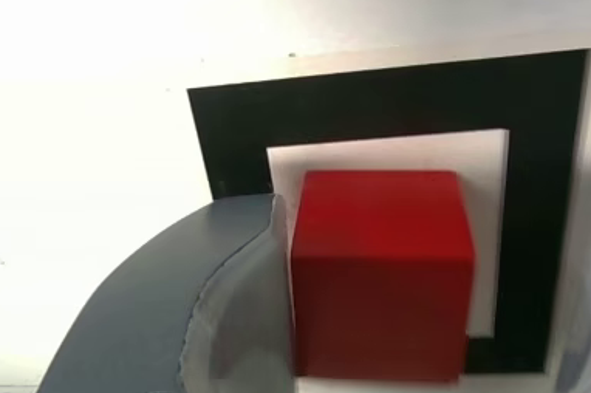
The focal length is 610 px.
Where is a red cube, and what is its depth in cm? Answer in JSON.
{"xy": [381, 254], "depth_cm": 13.2}
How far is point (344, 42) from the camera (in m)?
0.144
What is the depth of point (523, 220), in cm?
16.6
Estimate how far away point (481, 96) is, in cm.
14.7
